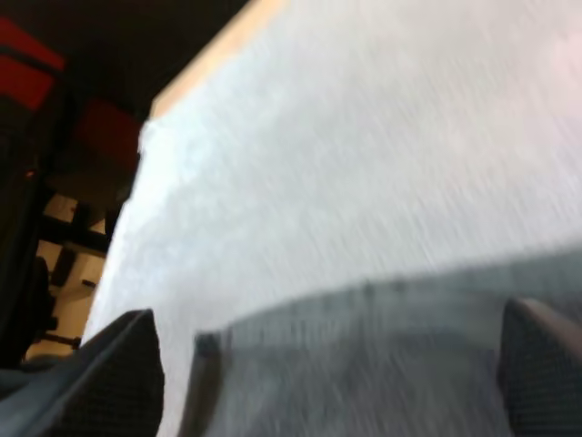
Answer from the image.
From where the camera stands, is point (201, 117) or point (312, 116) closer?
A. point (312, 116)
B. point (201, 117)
A
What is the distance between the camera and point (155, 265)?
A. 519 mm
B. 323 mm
A
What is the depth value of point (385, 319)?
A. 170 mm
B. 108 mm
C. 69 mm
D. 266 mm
D
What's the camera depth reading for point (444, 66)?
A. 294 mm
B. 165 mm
A
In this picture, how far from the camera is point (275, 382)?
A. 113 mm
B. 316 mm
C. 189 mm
B
